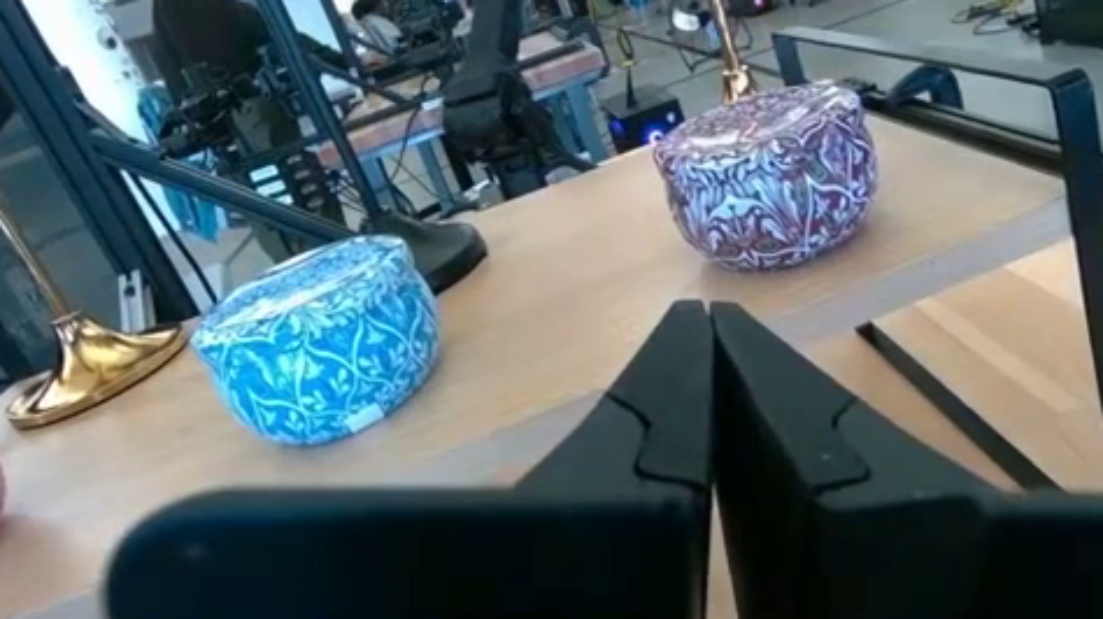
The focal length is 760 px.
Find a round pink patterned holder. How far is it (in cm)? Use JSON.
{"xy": [766, 164], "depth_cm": 19.4}
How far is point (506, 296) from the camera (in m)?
0.259
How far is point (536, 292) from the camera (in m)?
0.255
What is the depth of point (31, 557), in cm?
19.8
